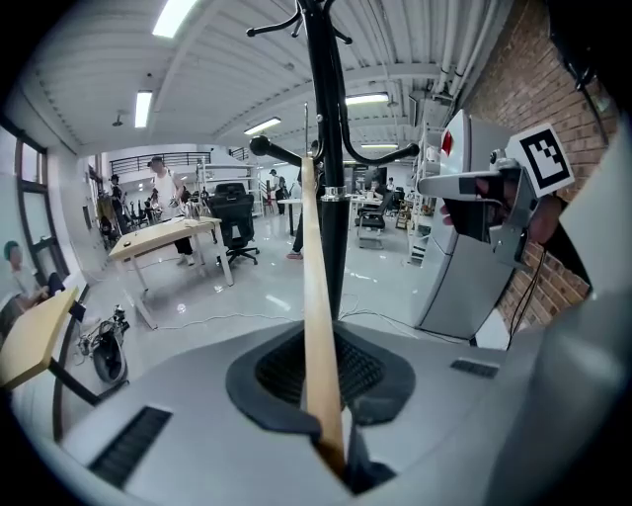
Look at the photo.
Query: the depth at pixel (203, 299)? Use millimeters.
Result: Roughly 1274 mm.
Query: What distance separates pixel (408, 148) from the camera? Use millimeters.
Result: Roughly 184 mm.
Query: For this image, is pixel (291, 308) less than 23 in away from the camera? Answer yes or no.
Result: No.
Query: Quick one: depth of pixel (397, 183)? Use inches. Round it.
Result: Roughly 172 in.
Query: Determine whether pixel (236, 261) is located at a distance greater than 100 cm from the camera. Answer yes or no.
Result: Yes.
